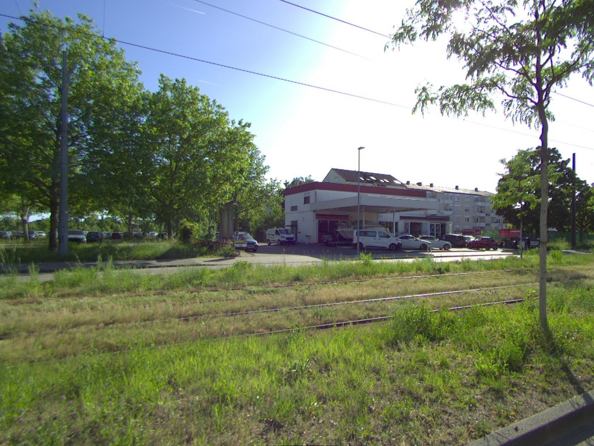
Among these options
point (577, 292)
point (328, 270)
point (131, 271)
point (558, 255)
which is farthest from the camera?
point (558, 255)

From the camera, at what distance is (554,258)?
18619 mm

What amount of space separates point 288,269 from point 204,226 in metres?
24.4

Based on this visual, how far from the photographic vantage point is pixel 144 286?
8677 mm

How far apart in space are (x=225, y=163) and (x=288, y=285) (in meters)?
26.9

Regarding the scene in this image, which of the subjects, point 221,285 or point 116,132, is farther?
point 116,132

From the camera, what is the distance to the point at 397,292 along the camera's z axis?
27.4ft

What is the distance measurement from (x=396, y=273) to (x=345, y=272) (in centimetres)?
170

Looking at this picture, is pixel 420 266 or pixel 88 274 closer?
pixel 88 274

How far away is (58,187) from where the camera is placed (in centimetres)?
2706

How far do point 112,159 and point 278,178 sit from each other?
4947cm

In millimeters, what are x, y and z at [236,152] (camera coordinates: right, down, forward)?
(-5163, -5857, 31687)

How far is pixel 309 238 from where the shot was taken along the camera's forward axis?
147ft

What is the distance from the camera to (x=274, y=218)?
195 feet

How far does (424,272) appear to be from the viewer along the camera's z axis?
12.5 m

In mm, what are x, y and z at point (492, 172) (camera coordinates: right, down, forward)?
(11456, -2856, 21071)

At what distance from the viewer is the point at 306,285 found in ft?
31.5

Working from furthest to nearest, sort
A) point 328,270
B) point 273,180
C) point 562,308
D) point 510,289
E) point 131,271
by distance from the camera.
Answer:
point 273,180, point 328,270, point 131,271, point 510,289, point 562,308

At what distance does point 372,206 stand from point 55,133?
3202 cm

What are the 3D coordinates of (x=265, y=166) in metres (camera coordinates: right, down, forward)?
(-6.15, -10.48, 71.49)

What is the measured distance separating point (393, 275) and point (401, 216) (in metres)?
40.8

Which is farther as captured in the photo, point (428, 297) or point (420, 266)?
point (420, 266)

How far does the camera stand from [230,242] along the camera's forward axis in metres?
27.3
